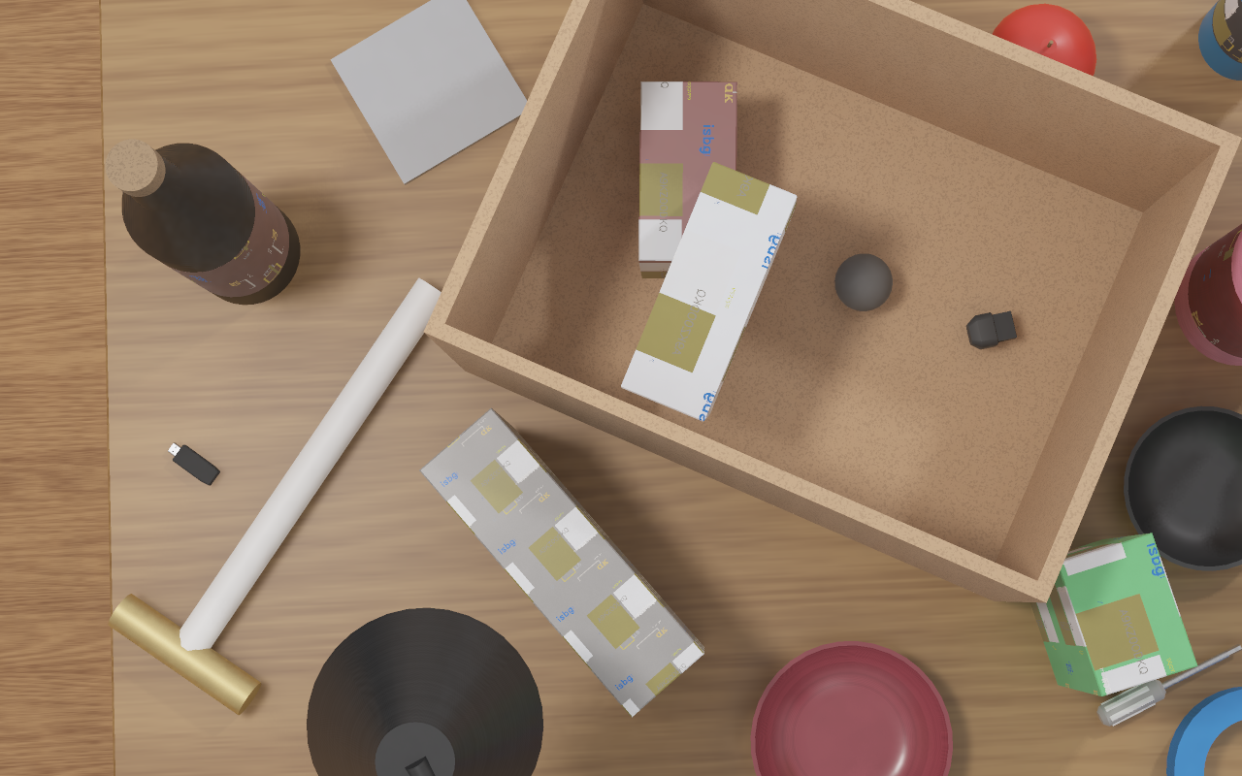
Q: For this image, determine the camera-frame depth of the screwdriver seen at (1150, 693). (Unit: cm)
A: 140 cm
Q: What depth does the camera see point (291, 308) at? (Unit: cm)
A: 147 cm
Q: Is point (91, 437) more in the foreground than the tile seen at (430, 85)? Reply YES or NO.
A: NO
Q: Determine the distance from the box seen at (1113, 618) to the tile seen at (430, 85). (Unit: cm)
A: 60 cm
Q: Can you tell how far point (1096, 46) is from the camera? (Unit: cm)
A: 146 cm
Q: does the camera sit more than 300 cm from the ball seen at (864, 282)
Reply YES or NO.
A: NO
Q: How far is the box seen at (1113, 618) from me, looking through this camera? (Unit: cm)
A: 127 cm
